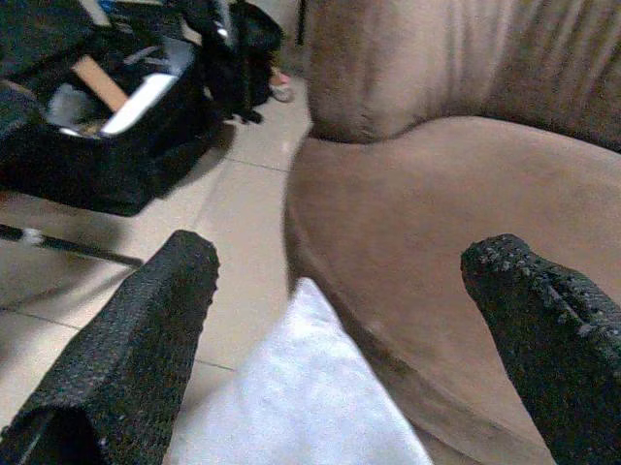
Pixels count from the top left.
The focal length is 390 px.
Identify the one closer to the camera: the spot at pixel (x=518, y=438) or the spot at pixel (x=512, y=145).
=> spot at pixel (x=518, y=438)
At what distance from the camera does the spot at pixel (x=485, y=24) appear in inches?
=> 22.7
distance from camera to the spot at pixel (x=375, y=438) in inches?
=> 15.6
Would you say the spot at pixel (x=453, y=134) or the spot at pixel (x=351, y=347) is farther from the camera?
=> spot at pixel (x=453, y=134)
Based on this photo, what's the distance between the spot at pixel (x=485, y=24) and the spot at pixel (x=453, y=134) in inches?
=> 6.4
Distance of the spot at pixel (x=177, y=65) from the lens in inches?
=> 42.2
